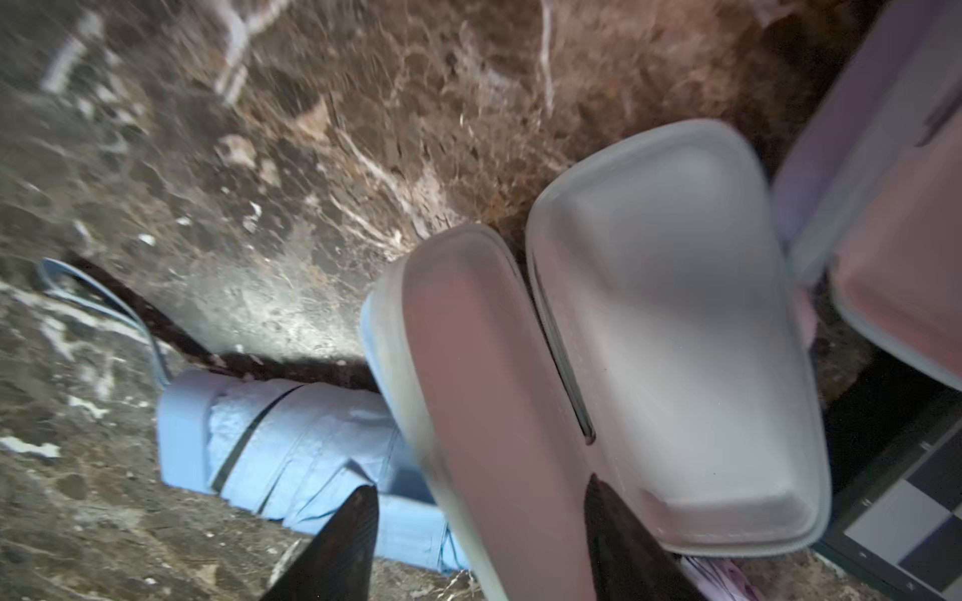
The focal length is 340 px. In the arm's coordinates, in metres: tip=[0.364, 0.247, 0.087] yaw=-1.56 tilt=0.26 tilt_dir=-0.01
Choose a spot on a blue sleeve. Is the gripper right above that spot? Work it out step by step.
Blue sleeve: at (311, 451)
Going straight down, the gripper lands at: (477, 382)
Gap right in the picture ≈ -0.070 m
Gap up in the picture ≈ -0.014 m
Picture right, in the arm's axes = (cos(yaw), sin(yaw)) = (cos(-1.56), sin(-1.56)) = (0.011, -1.000)
Picture up, in the arm's axes = (-sin(yaw), cos(yaw)) = (1.000, 0.011)
Move = gap right * picture right + gap up * picture up = -0.070 * (0.011, -1.000) + (-0.014) * (1.000, 0.011) = (-0.015, 0.070) m
Goal = tip + move = (0.364, 0.247) + (-0.015, 0.070) = (0.349, 0.317) m
Distance to move = sqrt((-0.015)^2 + 0.070^2) = 0.072 m
Lined up (within 0.02 m)? 0.072 >= 0.02, so no
